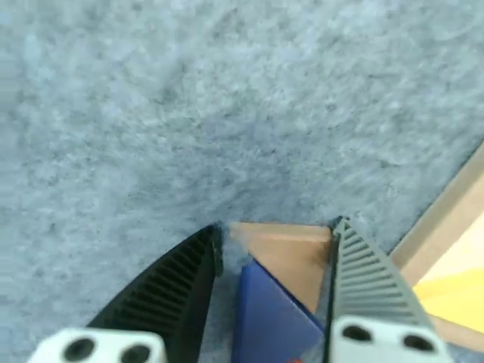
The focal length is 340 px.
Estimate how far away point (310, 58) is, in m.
0.092
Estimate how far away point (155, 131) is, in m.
0.102
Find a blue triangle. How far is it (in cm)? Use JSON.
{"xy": [276, 329], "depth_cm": 12.3}
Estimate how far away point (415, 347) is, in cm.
7.4
